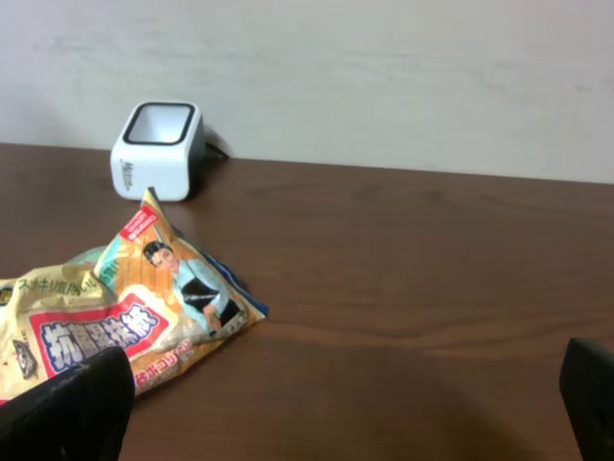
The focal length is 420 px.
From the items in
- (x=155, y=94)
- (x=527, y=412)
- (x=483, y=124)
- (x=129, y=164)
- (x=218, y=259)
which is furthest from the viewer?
(x=155, y=94)

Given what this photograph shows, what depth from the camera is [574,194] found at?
0.53 metres

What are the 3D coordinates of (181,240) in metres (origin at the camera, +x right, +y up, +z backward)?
(-0.089, -0.007, -0.309)

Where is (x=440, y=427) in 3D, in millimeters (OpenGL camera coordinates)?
(83, -121, -253)

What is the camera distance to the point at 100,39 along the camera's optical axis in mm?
560

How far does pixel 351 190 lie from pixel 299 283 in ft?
0.63

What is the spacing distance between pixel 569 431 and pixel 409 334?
0.12 m

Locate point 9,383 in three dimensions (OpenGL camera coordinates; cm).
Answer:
(-16.3, -8.4, -24.3)

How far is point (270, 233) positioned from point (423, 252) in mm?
159

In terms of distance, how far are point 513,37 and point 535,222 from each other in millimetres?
225

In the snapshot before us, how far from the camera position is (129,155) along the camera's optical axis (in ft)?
1.57

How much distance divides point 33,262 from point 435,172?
48.0cm

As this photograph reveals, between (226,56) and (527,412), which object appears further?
(226,56)

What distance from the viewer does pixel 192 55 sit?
1.813ft

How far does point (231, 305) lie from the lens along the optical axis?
0.31 m

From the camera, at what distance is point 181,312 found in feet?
0.94

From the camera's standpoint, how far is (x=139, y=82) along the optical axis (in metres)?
0.58

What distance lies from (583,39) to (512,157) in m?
0.16

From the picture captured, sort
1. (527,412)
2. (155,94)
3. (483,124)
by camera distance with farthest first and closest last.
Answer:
(155,94) > (483,124) > (527,412)

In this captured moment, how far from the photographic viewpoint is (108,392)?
0.284 ft

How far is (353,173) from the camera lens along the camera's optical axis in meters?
0.57

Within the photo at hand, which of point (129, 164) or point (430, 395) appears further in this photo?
point (129, 164)
